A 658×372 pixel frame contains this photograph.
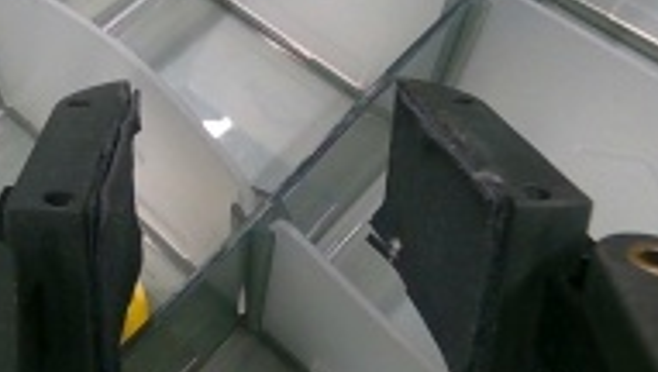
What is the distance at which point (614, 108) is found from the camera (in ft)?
0.367

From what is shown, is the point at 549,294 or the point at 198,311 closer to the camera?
the point at 549,294

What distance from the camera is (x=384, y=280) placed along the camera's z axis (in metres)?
0.131

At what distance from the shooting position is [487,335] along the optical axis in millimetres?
70

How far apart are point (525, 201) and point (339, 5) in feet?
0.256

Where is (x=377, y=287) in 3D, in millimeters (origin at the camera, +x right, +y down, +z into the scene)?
(8, 17, 130)

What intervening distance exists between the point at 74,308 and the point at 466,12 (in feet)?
0.237

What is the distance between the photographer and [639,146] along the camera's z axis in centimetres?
11.4

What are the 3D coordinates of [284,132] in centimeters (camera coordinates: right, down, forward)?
(-0.9, -1.0, 14.4)

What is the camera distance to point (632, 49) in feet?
0.538

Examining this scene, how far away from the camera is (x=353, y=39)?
139mm

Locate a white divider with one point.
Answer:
(77,77)

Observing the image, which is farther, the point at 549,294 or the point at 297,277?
the point at 297,277

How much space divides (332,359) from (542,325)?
0.150ft

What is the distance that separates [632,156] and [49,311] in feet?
0.286

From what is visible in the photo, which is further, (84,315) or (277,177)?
(277,177)

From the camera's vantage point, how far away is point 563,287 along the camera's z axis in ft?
0.217

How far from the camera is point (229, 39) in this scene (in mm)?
153
